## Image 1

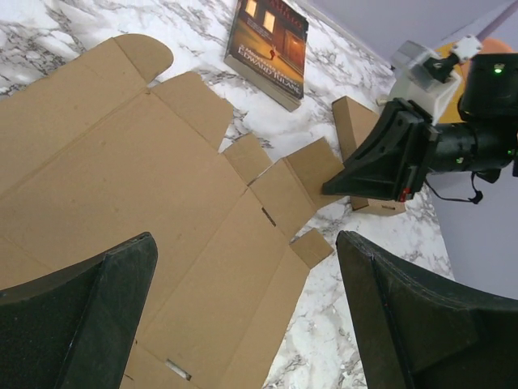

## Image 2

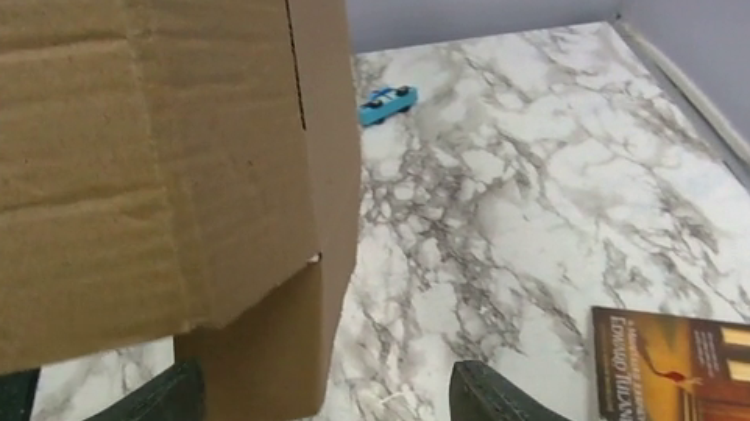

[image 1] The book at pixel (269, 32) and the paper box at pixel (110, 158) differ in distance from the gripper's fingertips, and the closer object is the paper box.
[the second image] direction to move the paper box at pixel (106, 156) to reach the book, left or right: right
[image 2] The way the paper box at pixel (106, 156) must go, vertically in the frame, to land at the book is down.
